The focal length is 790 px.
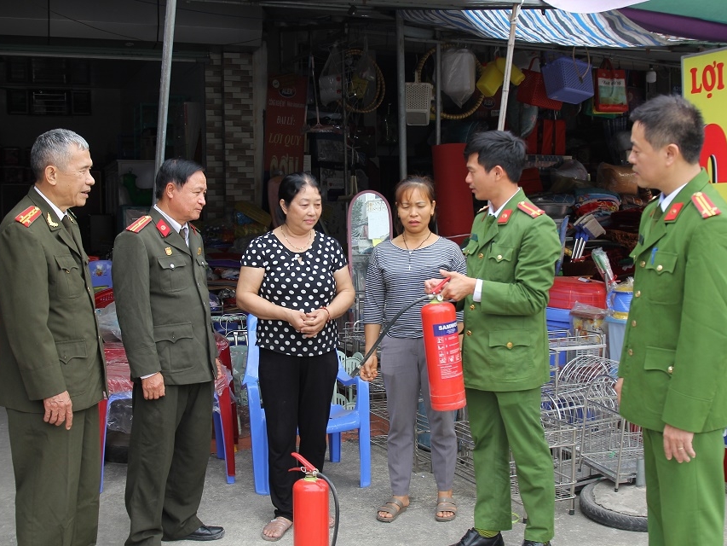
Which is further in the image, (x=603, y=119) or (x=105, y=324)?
(x=603, y=119)

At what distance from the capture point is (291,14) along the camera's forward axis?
27.2ft

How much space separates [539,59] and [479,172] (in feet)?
16.8

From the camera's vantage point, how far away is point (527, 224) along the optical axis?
328 cm

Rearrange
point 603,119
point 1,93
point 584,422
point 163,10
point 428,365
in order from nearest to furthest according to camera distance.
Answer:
point 428,365 → point 584,422 → point 163,10 → point 603,119 → point 1,93

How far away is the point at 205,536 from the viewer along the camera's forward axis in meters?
3.83

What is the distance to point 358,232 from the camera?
571cm

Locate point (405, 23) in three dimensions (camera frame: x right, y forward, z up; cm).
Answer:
(37, 701, 222)

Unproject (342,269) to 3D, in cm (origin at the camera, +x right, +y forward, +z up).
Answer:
(-11, 402, 2)

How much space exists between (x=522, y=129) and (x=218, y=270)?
11.6 ft

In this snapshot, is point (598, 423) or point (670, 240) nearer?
point (670, 240)

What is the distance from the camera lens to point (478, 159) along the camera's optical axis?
11.0 feet

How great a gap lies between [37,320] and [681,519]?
92.1 inches

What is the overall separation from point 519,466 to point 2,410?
4.47 metres

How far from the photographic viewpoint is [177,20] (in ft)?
25.1

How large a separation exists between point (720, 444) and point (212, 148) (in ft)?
23.1

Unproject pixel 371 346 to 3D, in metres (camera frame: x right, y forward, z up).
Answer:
(0.04, 4.11, -0.38)

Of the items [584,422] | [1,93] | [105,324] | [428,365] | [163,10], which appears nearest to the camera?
[428,365]

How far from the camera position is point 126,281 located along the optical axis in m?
3.38

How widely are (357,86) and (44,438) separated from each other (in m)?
5.29

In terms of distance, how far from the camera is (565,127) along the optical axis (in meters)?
9.43

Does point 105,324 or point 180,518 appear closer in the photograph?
point 180,518

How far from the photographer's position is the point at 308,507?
8.72 feet
